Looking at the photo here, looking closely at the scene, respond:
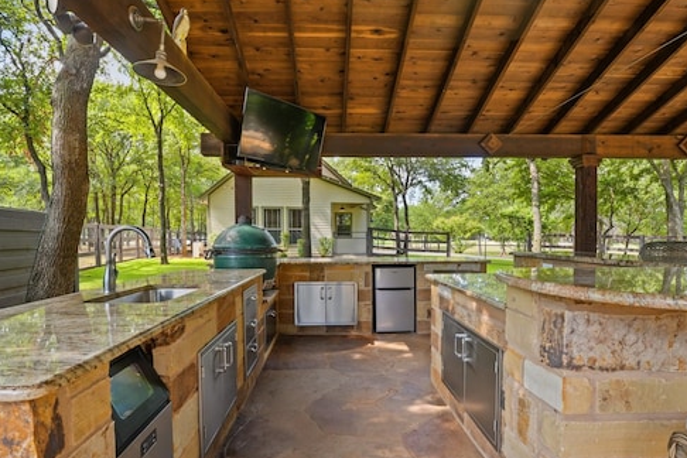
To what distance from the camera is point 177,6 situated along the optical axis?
10.4ft

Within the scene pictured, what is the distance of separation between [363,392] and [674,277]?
258cm

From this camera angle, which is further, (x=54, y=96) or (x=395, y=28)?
(x=54, y=96)

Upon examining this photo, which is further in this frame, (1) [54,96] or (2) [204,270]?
(1) [54,96]

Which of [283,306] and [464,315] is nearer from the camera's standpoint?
[464,315]

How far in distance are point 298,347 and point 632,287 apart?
13.5 ft

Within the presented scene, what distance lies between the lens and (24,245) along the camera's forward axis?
208 inches

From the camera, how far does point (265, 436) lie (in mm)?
2587

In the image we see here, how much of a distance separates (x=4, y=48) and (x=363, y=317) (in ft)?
26.4

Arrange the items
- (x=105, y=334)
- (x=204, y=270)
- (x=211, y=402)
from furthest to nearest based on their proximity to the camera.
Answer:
(x=204, y=270)
(x=211, y=402)
(x=105, y=334)

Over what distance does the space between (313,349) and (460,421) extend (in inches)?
90.8

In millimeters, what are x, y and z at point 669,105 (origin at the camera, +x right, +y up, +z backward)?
(3885, 1460, -4724)

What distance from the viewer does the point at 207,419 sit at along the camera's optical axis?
2084 millimetres

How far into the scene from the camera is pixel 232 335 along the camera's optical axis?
2.65 metres

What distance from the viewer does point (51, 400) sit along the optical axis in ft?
3.01

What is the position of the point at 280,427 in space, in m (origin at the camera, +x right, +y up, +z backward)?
(-0.46, -1.44, -2.71)

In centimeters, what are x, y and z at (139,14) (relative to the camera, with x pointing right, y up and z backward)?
(-114, 118, -220)

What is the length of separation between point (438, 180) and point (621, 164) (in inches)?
317

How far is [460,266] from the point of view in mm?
5716

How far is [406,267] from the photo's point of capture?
5.46 metres

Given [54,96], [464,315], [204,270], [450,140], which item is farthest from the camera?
[450,140]

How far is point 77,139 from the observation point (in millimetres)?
4290

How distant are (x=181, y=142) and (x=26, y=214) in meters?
9.76
